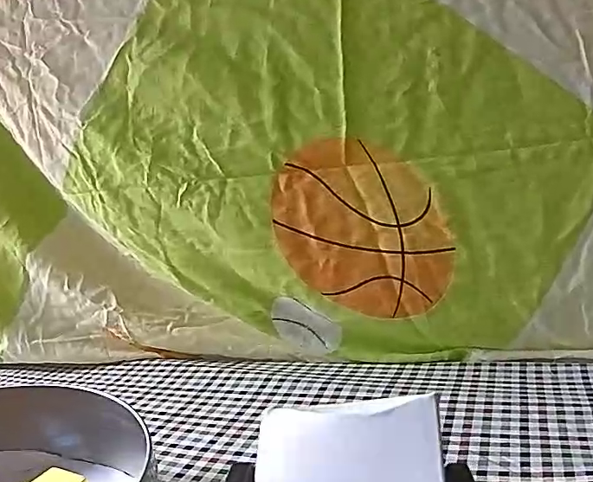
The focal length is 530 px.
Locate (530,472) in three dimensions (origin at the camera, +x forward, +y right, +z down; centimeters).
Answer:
(27.4, 14.0, 13.5)

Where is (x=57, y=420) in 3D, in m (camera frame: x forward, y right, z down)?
(0.326, -0.168, 0.116)

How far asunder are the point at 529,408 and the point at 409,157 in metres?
0.219

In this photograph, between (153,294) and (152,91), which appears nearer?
(152,91)

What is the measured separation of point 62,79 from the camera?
0.492 m

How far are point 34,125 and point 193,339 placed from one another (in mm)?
290

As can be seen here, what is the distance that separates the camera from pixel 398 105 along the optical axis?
419 mm

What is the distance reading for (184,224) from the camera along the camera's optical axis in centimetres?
48.9

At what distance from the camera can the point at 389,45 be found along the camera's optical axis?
413 millimetres

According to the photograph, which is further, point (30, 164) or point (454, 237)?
point (30, 164)

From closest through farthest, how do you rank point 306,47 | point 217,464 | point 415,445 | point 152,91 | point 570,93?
point 415,445, point 217,464, point 570,93, point 306,47, point 152,91

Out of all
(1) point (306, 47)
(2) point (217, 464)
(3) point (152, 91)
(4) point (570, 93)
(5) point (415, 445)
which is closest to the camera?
(5) point (415, 445)

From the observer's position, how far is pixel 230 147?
0.460 m

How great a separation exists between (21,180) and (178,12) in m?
0.257

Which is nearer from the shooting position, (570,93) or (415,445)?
(415,445)

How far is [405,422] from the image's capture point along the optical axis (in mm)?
104

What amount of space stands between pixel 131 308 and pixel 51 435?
219mm

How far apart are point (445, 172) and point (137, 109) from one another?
28.4cm

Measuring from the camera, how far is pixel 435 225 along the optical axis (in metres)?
0.427

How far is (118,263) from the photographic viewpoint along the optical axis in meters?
0.532

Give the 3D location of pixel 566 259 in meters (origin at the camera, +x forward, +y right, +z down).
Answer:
(0.404, 0.223, 0.009)

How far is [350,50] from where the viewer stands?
0.422m

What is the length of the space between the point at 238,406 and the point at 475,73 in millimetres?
335
